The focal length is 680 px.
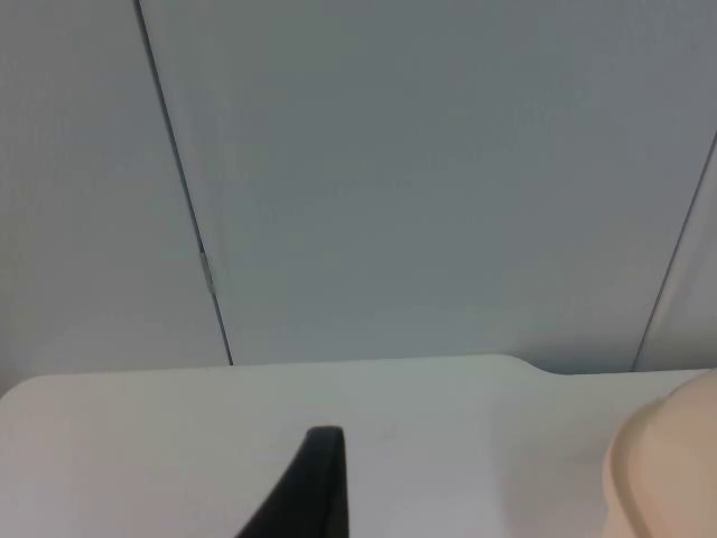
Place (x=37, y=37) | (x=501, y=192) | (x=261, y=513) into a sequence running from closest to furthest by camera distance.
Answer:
(x=261, y=513)
(x=37, y=37)
(x=501, y=192)

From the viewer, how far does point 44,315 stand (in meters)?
0.616

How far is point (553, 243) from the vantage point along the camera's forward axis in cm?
58.1

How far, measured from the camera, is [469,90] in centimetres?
48.3

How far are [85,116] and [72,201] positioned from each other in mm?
78

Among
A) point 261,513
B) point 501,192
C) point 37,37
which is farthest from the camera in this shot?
point 501,192

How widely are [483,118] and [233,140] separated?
0.182 m

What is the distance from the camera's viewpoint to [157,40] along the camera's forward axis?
451 mm

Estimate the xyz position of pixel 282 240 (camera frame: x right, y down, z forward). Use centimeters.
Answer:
(-6.6, -3.4, 56.7)

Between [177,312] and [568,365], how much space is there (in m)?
0.382

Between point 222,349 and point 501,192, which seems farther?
point 222,349

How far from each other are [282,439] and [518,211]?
280 millimetres

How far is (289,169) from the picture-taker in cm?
52.1

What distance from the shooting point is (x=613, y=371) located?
69.6 centimetres

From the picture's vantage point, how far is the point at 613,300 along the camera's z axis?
63.1 cm

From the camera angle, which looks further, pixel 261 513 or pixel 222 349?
pixel 222 349

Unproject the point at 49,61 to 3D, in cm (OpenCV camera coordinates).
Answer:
(-20.7, -14.6, 45.8)

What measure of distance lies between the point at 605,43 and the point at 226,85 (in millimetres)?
257

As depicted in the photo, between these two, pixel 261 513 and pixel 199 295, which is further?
pixel 199 295

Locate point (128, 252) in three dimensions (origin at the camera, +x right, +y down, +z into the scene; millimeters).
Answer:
(-194, -24, 570)

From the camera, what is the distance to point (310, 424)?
2.010ft

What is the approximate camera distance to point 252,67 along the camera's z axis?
46.6cm

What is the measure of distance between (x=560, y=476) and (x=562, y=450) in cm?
2.7
